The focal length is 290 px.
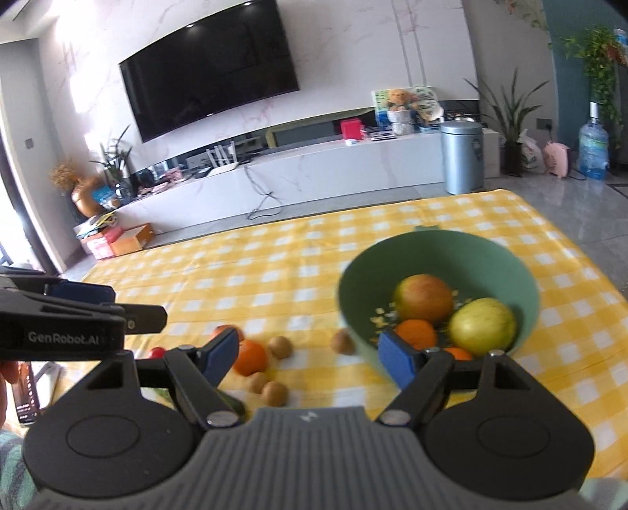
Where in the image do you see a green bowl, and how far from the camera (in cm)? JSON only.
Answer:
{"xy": [432, 251], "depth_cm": 32.6}

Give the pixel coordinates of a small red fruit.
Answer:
[157,352]

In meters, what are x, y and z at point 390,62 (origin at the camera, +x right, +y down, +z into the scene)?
(0.506, -1.268, 1.480)

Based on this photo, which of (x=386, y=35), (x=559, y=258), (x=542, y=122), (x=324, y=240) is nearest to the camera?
(x=559, y=258)

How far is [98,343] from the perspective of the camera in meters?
0.101

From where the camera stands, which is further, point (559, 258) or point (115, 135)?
point (115, 135)

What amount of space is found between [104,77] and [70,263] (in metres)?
1.726

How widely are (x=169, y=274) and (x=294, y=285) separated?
0.961 feet

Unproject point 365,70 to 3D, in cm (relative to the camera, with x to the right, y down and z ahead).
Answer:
(35.0, -121.1, 153.2)

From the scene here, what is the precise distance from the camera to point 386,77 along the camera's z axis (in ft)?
5.064

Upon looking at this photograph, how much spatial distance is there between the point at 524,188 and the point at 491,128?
20.36 inches

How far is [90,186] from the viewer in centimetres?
188.7

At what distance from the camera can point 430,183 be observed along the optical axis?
1655 mm

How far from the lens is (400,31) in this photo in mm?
1347

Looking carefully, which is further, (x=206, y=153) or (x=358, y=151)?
(x=206, y=153)

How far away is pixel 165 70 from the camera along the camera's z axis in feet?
4.835

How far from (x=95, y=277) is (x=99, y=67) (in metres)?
2.093

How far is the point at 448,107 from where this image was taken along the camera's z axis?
1597 millimetres

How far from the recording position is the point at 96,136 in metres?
1.794
